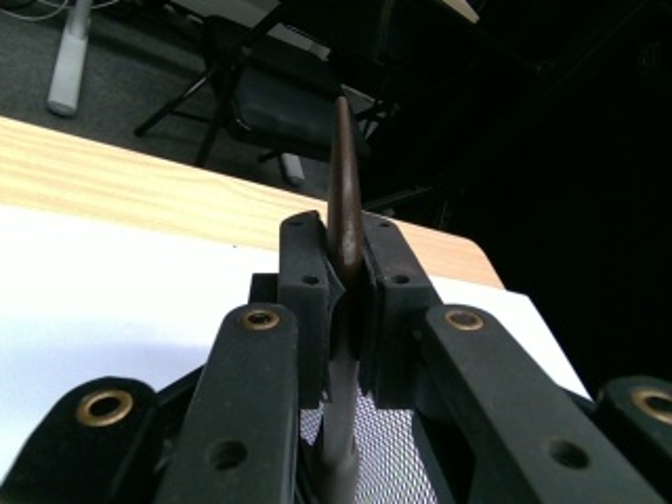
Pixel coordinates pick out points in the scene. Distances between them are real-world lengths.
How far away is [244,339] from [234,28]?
115.2 cm

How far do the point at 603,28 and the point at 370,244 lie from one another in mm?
1301

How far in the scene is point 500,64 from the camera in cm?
116.9

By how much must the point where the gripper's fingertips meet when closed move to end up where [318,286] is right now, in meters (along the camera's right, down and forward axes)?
(-0.005, 0.004, -0.028)

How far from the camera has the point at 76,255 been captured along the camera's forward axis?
25.0 cm

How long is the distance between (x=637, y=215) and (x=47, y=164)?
47.63 inches

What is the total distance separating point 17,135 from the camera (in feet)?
0.972

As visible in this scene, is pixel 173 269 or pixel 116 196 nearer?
pixel 173 269

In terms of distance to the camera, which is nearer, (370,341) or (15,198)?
(370,341)

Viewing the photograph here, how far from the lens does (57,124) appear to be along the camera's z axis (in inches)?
44.56

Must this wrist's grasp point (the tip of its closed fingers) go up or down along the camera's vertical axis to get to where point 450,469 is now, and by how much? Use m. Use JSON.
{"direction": "down", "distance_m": 0.031}

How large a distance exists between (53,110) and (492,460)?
137.7 centimetres

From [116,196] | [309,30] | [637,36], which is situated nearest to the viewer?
[116,196]

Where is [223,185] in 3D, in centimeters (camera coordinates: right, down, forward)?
(-9.8, -5.8, 39.1)

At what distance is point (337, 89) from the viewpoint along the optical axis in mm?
1176

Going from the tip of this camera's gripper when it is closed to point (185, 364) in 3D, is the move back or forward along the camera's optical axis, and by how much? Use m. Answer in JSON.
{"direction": "forward", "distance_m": 0.138}

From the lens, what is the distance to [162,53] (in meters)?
1.610

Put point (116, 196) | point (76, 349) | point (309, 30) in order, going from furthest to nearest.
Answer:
point (309, 30) > point (116, 196) > point (76, 349)

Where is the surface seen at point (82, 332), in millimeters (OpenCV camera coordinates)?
(-131, 42, 226)

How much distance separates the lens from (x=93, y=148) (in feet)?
1.083

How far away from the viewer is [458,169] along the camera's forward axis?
1402 mm

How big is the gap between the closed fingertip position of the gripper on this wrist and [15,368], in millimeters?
179

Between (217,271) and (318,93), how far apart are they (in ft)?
2.990

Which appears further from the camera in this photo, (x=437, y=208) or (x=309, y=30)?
(x=437, y=208)

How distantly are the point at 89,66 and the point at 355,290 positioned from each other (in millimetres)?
1566

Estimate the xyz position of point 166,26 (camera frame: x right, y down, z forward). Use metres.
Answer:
(-0.660, -0.882, 1.730)

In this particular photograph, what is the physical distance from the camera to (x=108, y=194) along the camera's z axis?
1.015ft
